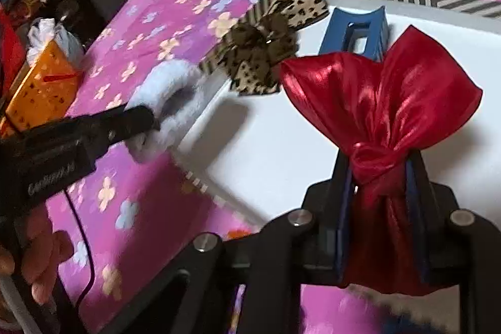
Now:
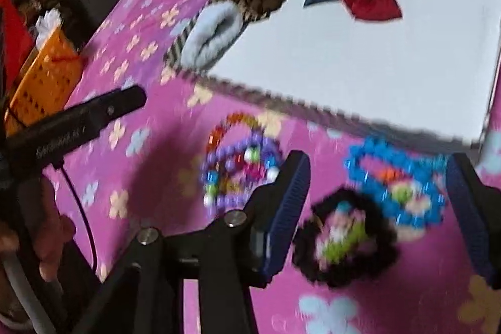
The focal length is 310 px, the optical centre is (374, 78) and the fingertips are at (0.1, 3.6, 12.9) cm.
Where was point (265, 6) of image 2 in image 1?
[274, 76]
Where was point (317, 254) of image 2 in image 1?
out of view
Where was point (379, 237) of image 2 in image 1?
out of view
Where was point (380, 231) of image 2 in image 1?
out of view
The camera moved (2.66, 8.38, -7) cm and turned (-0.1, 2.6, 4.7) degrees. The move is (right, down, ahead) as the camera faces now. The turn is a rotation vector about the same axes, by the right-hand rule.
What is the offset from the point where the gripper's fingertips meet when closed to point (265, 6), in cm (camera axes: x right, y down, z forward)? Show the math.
Same point in image 1: (274, 76)
Lens distortion: small
Without the rotation = (274, 76) rotated by (0.1, -2.6, -4.7) degrees = (258, 84)
Parallax in y = 84 - 6 = 78 px
Pixels from centre = 84 - 78 = 6 px
Depth = (focal length * move down - pixels from centre * move ahead) / parallax = (310 * 8.38 - 6 * (-7)) / 78 = (2597.8 - (-42)) / 78 = 2639.8 / 78 = 33.8 cm
Right of the camera ~ -12.8 cm
Down from the camera ~ -8.3 cm
From the fingertips = (right, down, depth) - fingertips = (-12.8, -8.3, 33.8) - (0.1, 3.6, 12.9) = (-12.9, -11.9, 20.9) cm
Between the fingers? no
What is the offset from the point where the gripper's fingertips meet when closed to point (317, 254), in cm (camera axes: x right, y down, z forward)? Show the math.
Same point in image 1: out of view, so can't triangulate
Depth ~ 16.2 cm
Right of the camera ~ -3.4 cm
Down from the camera ~ 10.6 cm
From the fingertips = (right, down, depth) - fingertips = (-3.4, 10.6, 16.2) - (0.1, 3.6, 12.9) = (-3.5, 7.0, 3.3) cm
Between the fingers? no
